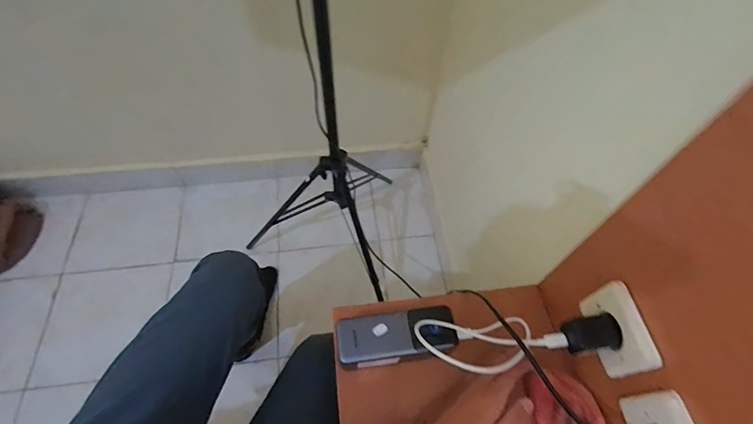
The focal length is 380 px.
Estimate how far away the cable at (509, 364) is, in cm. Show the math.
Endpoints: (420, 343), (566, 338)
Actual span ≈ 16.3 cm
Span in pixels = √((566 - 420)² + (343 - 338)²) = 146 px
Depth = focal length · actual span / span in pixels = 380 · 16.3 / 146 = 42.4 cm
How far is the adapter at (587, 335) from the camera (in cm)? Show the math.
Endpoints: (566, 339), (621, 329)
Actual span ≈ 5.6 cm
Span in pixels = √((621 - 566)² + (339 - 329)²) = 56 px
Depth = focal length · actual span / span in pixels = 380 · 5.6 / 56 = 38.0 cm
